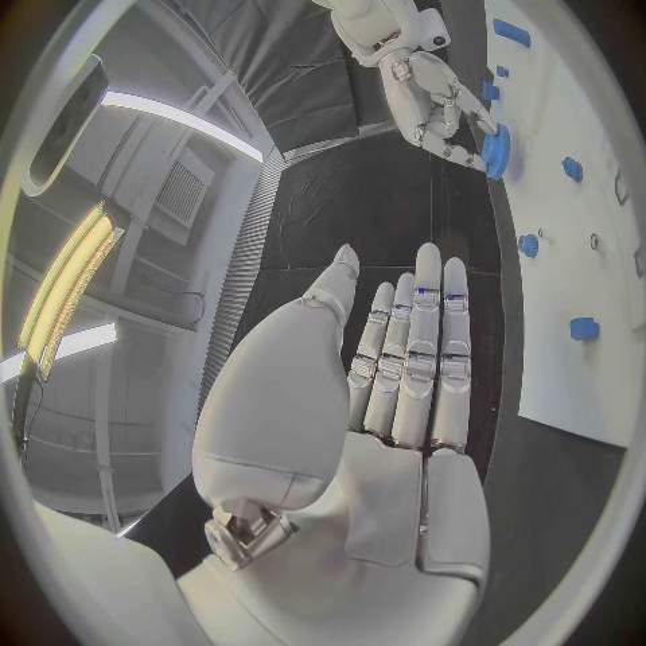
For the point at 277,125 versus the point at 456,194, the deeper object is the point at 277,125.
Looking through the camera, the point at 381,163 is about 862 millimeters away.
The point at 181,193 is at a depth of 1401 millimeters.
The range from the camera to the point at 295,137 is 1090 millimeters.
